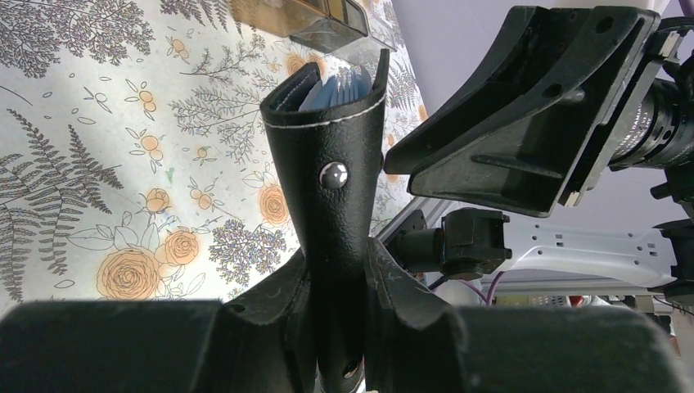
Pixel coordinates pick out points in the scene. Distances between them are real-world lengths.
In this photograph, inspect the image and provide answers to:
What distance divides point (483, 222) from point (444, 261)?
7.0 centimetres

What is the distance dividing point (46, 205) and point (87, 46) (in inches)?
4.49

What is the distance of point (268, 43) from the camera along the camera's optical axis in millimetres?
386

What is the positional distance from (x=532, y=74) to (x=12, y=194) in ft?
0.975

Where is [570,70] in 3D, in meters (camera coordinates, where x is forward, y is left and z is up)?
(0.158, -0.101, 0.059)

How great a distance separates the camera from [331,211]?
8.5 cm

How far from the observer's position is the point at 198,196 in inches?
11.36

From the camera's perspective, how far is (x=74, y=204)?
0.219m

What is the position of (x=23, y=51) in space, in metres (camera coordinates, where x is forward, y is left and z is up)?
(0.212, 0.197, 0.090)

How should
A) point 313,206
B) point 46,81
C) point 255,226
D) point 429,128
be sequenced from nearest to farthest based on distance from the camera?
point 313,206 < point 429,128 < point 46,81 < point 255,226

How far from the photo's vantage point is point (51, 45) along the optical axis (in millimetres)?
223

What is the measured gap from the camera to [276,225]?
351mm

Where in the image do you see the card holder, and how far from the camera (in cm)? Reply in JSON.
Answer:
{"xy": [327, 164], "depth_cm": 7.9}

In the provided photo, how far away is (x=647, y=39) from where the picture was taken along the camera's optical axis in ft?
0.508

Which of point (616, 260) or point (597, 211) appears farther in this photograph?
point (597, 211)

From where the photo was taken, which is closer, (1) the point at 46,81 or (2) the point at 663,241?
(1) the point at 46,81

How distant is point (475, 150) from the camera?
0.175m

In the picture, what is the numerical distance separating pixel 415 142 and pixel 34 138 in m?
0.226
